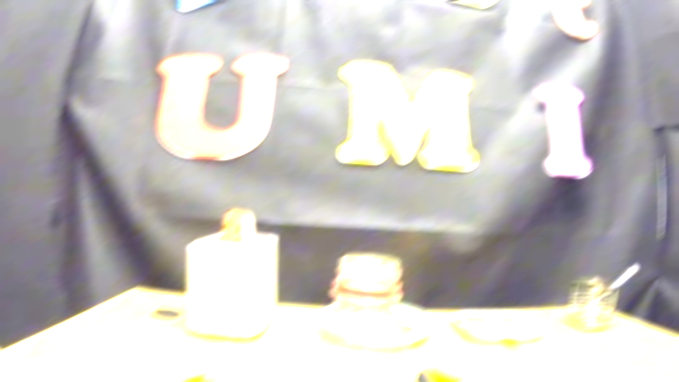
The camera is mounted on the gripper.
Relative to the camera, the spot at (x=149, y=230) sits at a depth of 857 millimeters.
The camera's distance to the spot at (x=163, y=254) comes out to 857 millimeters.
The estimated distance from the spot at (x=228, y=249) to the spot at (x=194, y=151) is 427 millimeters.
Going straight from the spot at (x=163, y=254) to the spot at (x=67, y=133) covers 456 millimeters.
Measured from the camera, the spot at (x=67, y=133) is 855 millimeters away.
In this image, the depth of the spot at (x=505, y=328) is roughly 640 millimeters.
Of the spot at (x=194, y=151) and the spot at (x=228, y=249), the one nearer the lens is the spot at (x=228, y=249).
